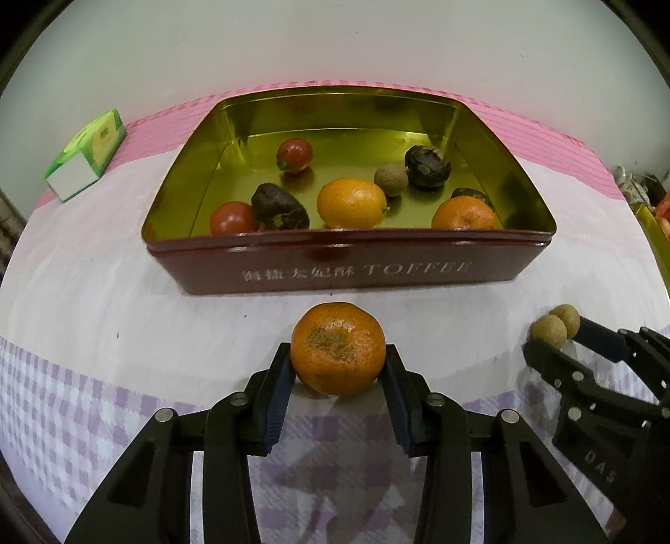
Operator: Estimate depth: the surface at (x=480, y=210). Report lengths in cm.
Robot: roughly 12.6 cm
Operator: How far into the scene is the surface at (x=416, y=80), counting from the camera, in cm?
Robot: roughly 28.8 cm
Operator: Tell me the distance from the viewpoint to the surface at (x=245, y=311). Report lengths in cm.
Robot: roughly 13.6 cm
Operator: which is nearer, the surface at (x=467, y=134) or the surface at (x=234, y=288)
Robot: the surface at (x=234, y=288)
Operator: The surface at (x=299, y=297): less than 6.4 cm from camera? Write 1 for yes and 0 for no.
Robot: 0
Operator: Tell me how far into the scene the surface at (x=432, y=188) sits, measured from the camera. Report lengths in cm.
Robot: roughly 18.6 cm
